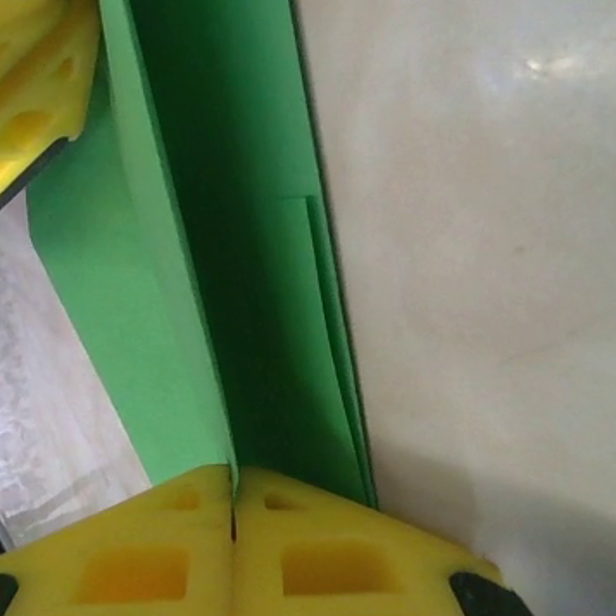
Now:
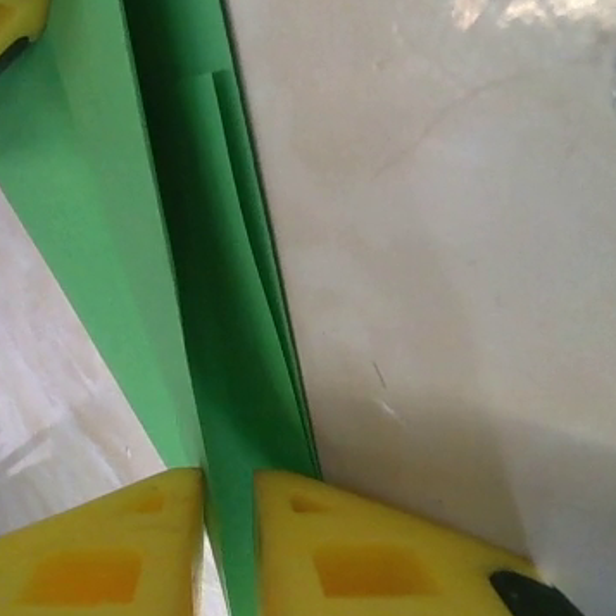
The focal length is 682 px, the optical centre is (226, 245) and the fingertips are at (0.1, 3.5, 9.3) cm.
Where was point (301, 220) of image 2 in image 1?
[403, 381]
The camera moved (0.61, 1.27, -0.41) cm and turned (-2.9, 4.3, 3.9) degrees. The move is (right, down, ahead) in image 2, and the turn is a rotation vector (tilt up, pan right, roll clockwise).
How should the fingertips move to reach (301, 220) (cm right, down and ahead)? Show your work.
Match in image 1: (403, 381)
Lens distortion: small
With the camera's turn undone = (403, 381) rotated by (2.9, -4.3, -3.9) degrees = (356, 333)
Disparity in y = 333 - 220 = 113 px
Pixels from centre = 333 - 245 = 88 px
Depth = (focal length * move down - pixels from centre * move ahead) / disparity = (682 * 1.27 - 88 * (-0.41)) / 113 = (866.14 - (-36.08)) / 113 = 902.22 / 113 = 8.0 cm
Right of the camera = (x - centre x) * depth / focal length = (301 - 226) * 8.0 / 682 = 0.9 cm
Down from the camera = (y - centre y) * depth / focal length = (220 - 245) * 8.0 / 682 = -0.3 cm
From the fingertips = (right, down, depth) - fingertips = (0.9, -0.3, 8.0) - (0.1, 3.5, 9.3) = (0.8, -3.8, -1.3) cm
Between the fingers? no
